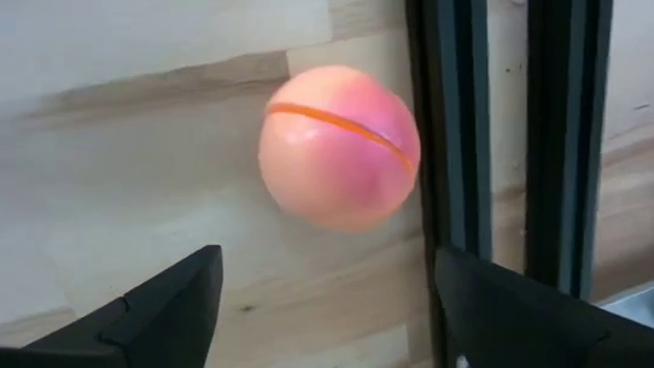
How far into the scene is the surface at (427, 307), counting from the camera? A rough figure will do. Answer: roughly 188 mm
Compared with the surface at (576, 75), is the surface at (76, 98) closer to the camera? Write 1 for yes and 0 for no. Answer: 1
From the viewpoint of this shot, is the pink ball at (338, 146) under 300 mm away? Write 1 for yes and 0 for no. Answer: 1
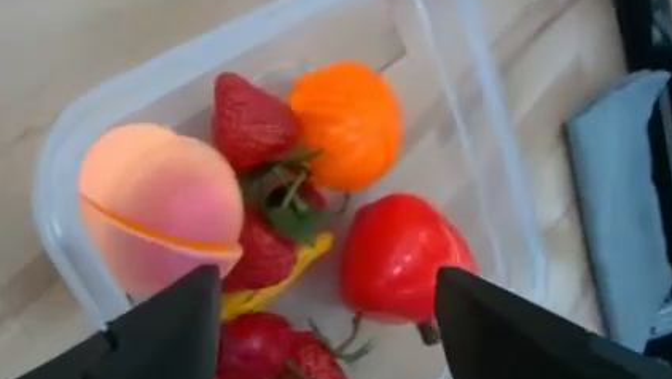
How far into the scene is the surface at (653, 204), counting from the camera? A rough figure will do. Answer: roughly 512 mm
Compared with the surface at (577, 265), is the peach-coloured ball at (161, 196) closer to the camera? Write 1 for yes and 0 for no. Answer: 1
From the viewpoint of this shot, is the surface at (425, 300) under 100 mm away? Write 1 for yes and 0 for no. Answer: 0
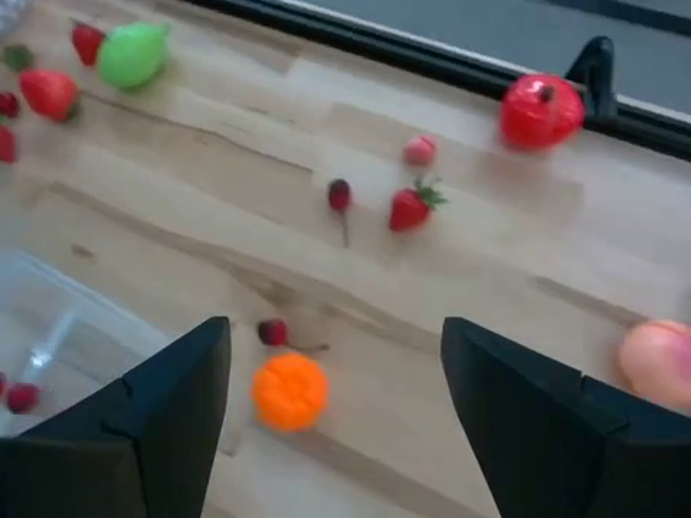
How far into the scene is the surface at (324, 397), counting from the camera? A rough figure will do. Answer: roughly 317 mm
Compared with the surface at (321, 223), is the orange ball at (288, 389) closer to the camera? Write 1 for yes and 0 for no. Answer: 1
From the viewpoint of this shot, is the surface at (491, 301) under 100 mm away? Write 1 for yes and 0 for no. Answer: 0
